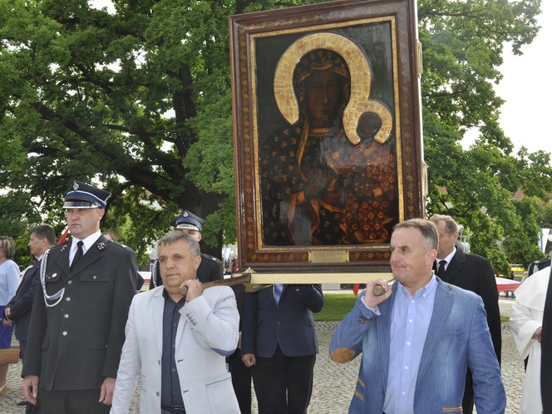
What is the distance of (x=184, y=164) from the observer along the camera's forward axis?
60.6 feet

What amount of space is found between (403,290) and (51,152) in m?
19.1

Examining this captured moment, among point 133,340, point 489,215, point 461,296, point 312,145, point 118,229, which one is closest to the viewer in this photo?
point 461,296

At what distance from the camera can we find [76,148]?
2026cm

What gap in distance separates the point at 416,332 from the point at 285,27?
2438mm

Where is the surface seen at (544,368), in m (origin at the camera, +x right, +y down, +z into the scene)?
(1.24, 0.75, 3.12)

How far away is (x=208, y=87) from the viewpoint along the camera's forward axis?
18649mm

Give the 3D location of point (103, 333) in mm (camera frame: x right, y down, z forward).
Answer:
(-1194, 878, 4691)

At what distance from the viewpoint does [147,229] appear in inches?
1021

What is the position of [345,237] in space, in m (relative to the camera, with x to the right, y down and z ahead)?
(0.48, 0.21, 4.62)

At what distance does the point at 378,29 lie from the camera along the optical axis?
448cm

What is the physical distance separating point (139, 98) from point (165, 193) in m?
3.23

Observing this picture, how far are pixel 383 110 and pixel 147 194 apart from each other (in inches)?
882

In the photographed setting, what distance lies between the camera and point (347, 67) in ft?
15.0

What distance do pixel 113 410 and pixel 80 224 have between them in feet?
4.98

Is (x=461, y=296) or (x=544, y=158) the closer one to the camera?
(x=461, y=296)

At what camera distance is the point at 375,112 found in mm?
4492

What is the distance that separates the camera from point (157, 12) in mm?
19403

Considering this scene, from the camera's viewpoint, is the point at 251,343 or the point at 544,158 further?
the point at 544,158

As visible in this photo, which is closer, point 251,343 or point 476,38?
point 251,343

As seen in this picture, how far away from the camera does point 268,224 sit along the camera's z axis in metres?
4.79

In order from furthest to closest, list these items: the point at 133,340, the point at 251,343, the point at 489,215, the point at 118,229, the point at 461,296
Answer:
the point at 118,229
the point at 489,215
the point at 251,343
the point at 133,340
the point at 461,296

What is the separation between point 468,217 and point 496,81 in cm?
457
